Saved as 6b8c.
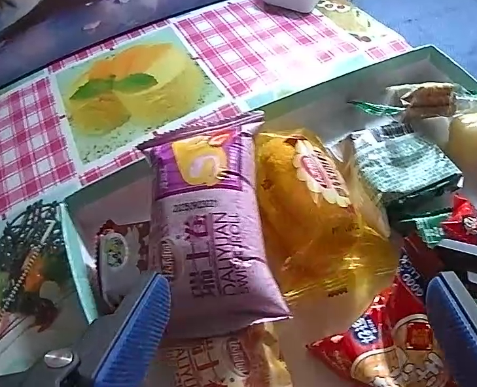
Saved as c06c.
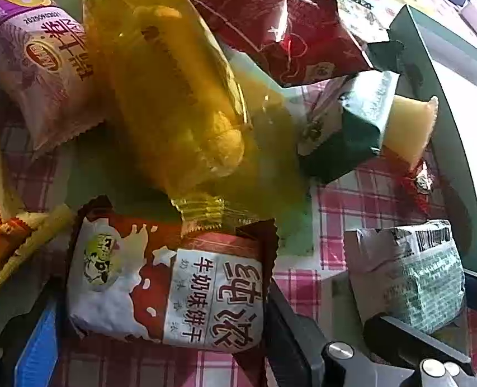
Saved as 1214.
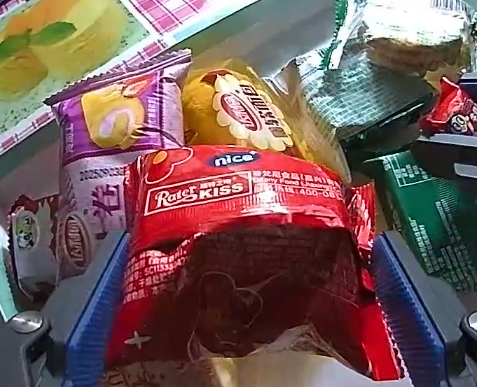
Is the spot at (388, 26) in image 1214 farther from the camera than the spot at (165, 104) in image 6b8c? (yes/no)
No.

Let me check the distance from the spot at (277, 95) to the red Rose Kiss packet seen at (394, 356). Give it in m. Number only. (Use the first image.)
0.199

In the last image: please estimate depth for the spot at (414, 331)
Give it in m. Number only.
0.081

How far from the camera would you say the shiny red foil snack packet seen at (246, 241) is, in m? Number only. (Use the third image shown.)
0.095

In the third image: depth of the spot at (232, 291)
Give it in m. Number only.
0.095

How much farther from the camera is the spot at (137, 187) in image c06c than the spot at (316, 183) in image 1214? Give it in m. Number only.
0.034

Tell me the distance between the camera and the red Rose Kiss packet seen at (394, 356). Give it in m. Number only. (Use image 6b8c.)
0.150

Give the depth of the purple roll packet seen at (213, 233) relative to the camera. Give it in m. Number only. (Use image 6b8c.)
0.162

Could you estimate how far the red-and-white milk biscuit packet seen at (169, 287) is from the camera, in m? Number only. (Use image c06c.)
0.101

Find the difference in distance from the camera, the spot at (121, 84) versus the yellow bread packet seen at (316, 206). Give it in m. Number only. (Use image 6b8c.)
0.119

